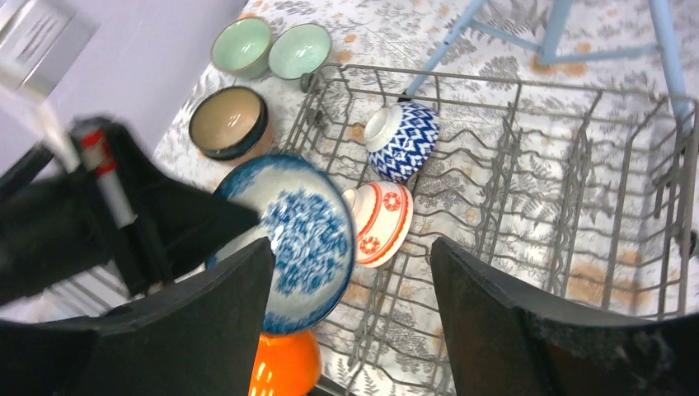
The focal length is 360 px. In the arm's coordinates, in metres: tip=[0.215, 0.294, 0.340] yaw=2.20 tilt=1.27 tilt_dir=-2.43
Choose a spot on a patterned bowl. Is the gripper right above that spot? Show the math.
Patterned bowl: pixel (278, 185)
Where the gripper would land: (428, 312)
Offset right in the image: about -0.079 m
Offset up in the image: about 0.073 m
Image right, in the arm's axes = (cos(yaw), sin(yaw)) = (cos(2.20), sin(2.20)) = (-0.589, 0.808)
Image up, in the arm's axes = (-sin(yaw), cos(yaw)) = (-0.808, -0.589)
Move = offset right * image right + offset up * image up = -0.079 * (-0.589, 0.808) + 0.073 * (-0.808, -0.589) = (-0.012, -0.107) m
Target = tip + move = (0.215, 0.294) + (-0.012, -0.107) = (0.203, 0.187) m
Length of the move = sqrt((-0.012)^2 + (-0.107)^2) = 0.108 m
Lined up (within 0.02 m)? 0.108 >= 0.02, so no
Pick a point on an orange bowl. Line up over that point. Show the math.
Orange bowl: pixel (287, 358)
Where the gripper would land: (428, 312)
Offset right in the image: about -0.142 m
Offset up in the image: about -0.050 m
Image right, in the arm's axes = (cos(yaw), sin(yaw)) = (cos(2.20), sin(2.20)) = (-0.589, 0.808)
Image up, in the arm's axes = (-sin(yaw), cos(yaw)) = (-0.808, -0.589)
Move = offset right * image right + offset up * image up = -0.142 * (-0.589, 0.808) + (-0.050) * (-0.808, -0.589) = (0.124, -0.085) m
Target = tip + move = (0.215, 0.294) + (0.124, -0.085) = (0.339, 0.209) m
Length of the move = sqrt(0.124^2 + (-0.085)^2) = 0.150 m
Lined up before moving (within 0.02 m)? 0.150 >= 0.02, so no
